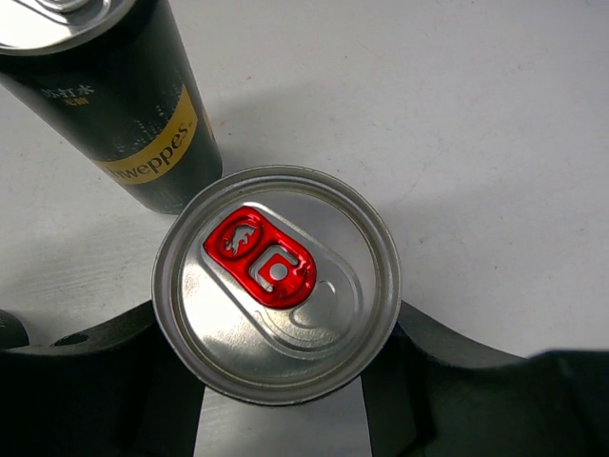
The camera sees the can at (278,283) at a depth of nine centimetres.
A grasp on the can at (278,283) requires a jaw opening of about six centimetres.
